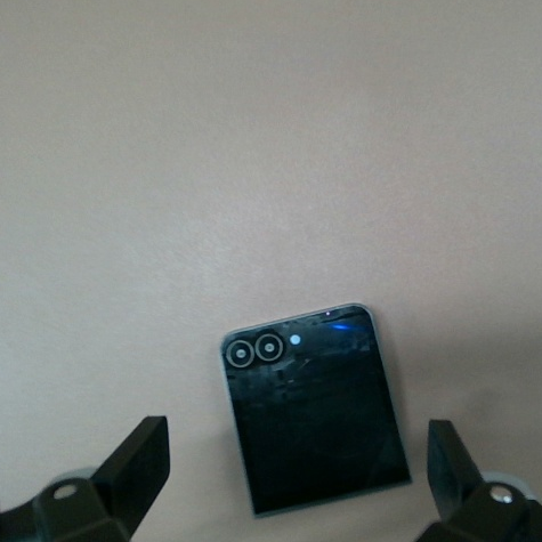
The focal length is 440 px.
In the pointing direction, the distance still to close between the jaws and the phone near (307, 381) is 44 mm.
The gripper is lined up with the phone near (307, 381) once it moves 0 mm right and 2 mm up.
